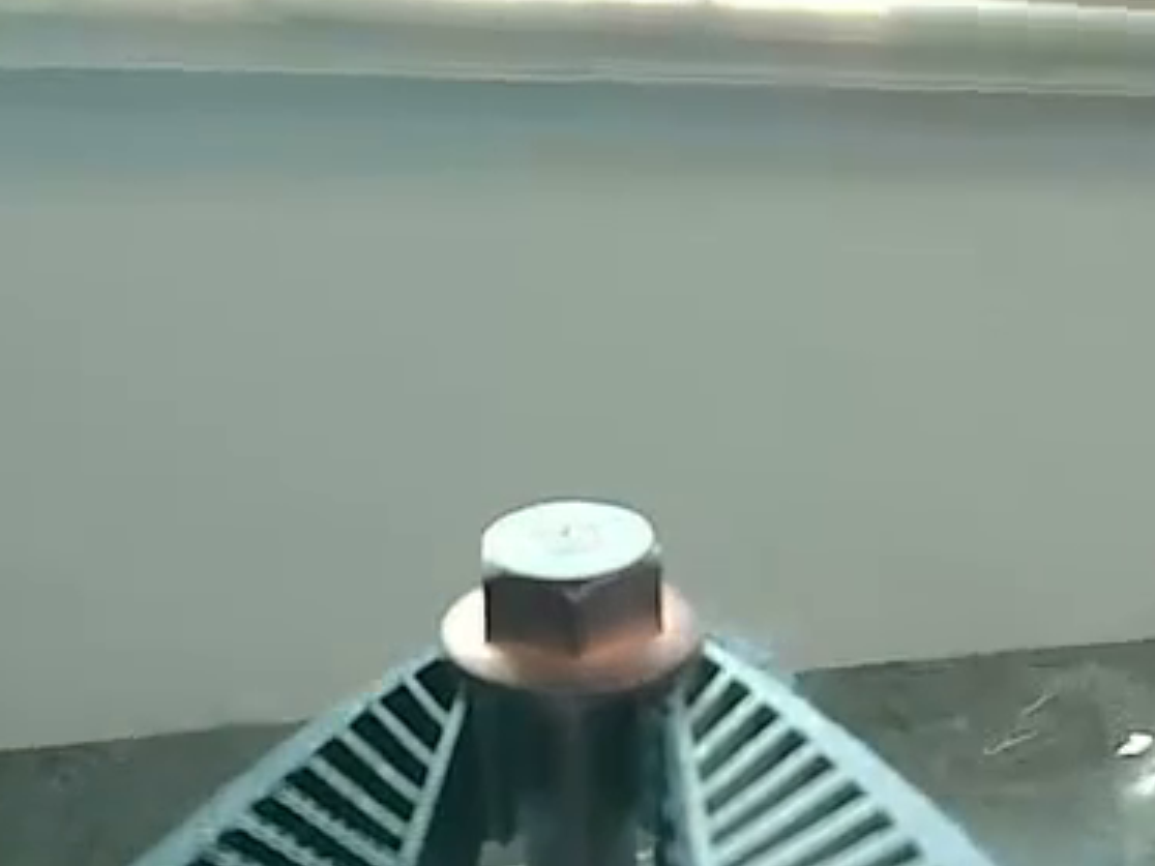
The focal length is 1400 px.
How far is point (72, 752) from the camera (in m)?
0.520
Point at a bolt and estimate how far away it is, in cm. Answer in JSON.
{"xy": [569, 600], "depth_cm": 10.8}
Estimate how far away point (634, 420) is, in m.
0.514
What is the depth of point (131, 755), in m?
0.523
